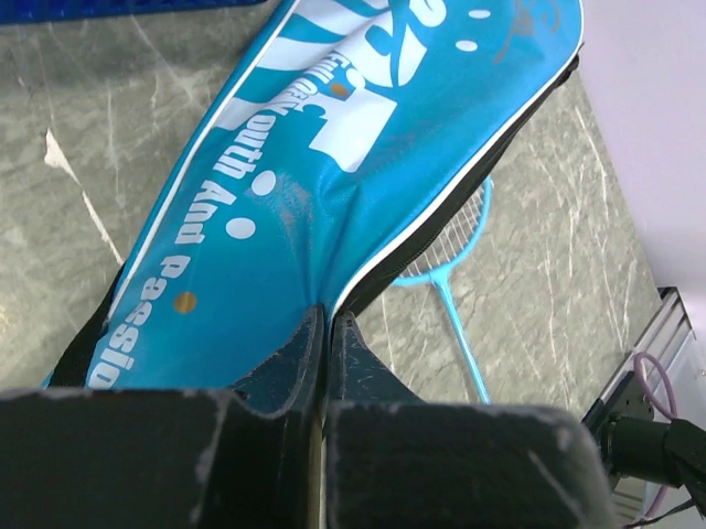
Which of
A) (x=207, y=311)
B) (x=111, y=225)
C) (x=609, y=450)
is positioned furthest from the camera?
(x=609, y=450)

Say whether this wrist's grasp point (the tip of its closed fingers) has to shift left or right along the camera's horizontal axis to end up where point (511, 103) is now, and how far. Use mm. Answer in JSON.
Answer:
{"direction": "right", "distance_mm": 85}

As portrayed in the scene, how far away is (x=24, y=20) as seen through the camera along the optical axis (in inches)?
9.09

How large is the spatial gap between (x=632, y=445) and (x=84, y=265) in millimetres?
527

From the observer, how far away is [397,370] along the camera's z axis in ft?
1.129

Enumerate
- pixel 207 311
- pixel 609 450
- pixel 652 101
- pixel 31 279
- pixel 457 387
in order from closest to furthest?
pixel 207 311 < pixel 31 279 < pixel 457 387 < pixel 609 450 < pixel 652 101

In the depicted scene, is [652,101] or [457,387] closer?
[457,387]

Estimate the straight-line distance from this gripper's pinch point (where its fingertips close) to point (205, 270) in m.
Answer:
0.057

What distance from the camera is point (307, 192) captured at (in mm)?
176

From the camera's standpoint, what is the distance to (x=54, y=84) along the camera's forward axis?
0.239 metres

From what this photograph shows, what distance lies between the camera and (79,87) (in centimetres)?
24.6

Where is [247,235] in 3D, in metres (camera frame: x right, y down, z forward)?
(-0.042, -0.013, 0.173)

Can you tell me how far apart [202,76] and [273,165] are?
0.145 meters

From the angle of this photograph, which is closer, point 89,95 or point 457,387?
point 89,95

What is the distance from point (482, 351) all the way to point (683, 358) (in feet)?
1.434

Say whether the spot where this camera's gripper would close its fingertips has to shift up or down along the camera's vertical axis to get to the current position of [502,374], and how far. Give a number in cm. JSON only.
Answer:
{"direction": "down", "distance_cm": 8.4}

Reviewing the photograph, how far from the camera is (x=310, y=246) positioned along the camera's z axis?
6.40 inches

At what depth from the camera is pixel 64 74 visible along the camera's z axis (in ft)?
0.795

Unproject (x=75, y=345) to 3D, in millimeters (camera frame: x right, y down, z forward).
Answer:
(-143, 41, 222)

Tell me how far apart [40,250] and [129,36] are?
0.142m

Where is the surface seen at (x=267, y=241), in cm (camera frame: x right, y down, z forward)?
(-3.3, -1.0, 16.9)

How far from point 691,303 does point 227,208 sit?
2.367 ft

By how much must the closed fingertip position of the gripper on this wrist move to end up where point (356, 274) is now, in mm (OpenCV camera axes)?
(8, -15, 0)

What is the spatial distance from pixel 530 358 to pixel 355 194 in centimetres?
34.3

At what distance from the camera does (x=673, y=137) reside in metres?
0.553

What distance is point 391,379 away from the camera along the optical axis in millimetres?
87

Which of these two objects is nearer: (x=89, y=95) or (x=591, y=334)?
(x=89, y=95)
